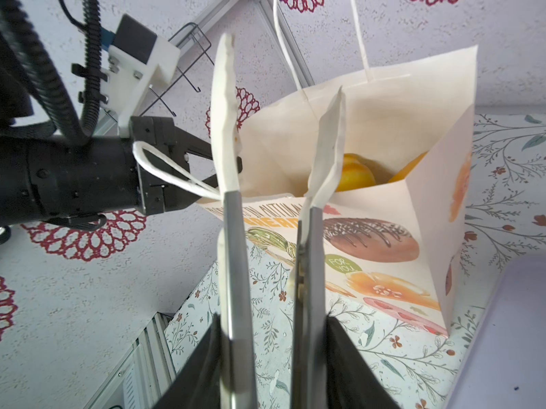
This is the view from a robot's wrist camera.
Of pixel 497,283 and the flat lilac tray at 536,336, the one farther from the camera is pixel 497,283.
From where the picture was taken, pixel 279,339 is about three hundred ninety-one millimetres away.
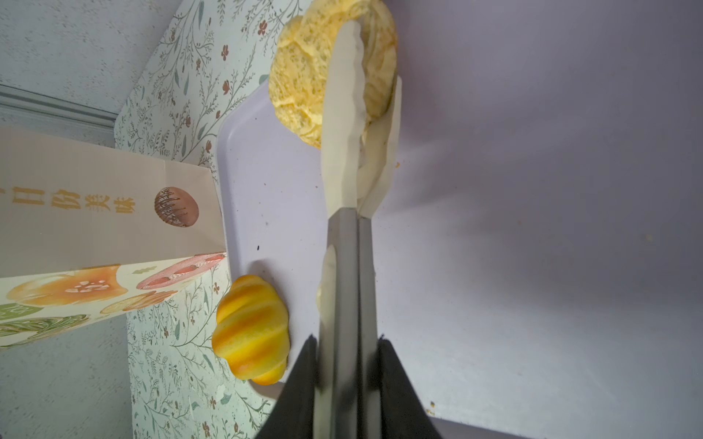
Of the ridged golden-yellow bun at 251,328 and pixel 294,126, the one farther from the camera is the ridged golden-yellow bun at 251,328.
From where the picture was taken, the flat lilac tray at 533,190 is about one hundred twenty-one millimetres away.
